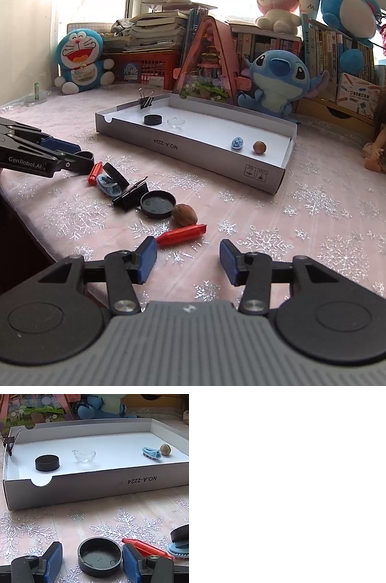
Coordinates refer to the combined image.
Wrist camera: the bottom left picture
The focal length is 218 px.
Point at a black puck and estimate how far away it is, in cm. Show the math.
Pixel: (46, 463)
Edges: (35, 463), (59, 463)
Size in pixels = 59 - 35 = 24 px
Real size: about 3.3 cm
Depth = focal length * real size / size in pixels = 218 * 3.3 / 24 = 30.0 cm
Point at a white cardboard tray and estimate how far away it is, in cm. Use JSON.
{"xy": [110, 489], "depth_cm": 23.2}
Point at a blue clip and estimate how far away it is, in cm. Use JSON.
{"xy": [151, 453], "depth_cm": 33.0}
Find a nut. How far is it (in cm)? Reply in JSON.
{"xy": [165, 449], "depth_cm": 34.4}
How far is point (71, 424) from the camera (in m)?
0.406
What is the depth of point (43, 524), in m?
0.198
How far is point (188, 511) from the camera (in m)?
0.220
